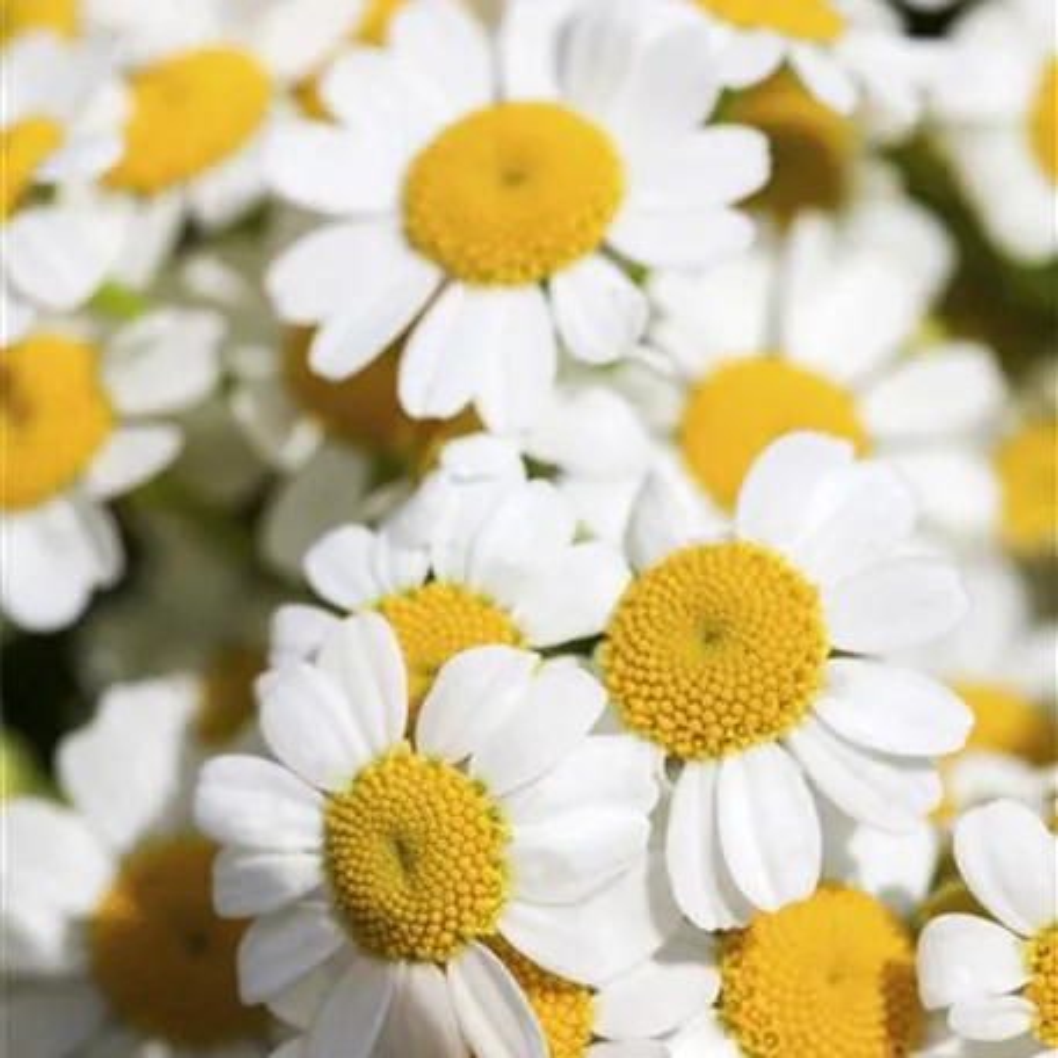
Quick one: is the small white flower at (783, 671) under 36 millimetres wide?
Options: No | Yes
Yes
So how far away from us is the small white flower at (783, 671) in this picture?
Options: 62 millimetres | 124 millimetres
124 millimetres
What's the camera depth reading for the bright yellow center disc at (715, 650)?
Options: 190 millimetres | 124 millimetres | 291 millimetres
124 millimetres
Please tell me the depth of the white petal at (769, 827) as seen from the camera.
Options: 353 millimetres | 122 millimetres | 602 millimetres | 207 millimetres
122 millimetres
